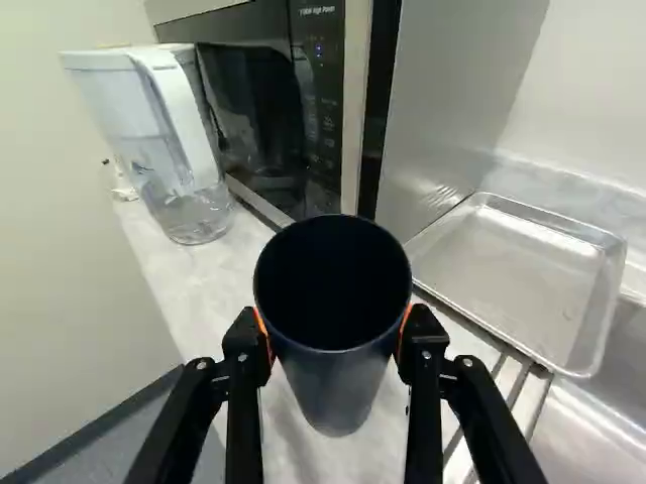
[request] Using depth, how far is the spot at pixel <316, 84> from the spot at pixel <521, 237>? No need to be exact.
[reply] 44 centimetres.
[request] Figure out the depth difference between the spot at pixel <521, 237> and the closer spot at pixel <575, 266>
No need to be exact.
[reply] 6 centimetres.
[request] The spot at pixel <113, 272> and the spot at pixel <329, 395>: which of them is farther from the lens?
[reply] The spot at pixel <113, 272>.
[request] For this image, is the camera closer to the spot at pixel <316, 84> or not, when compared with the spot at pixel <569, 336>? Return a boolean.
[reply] True
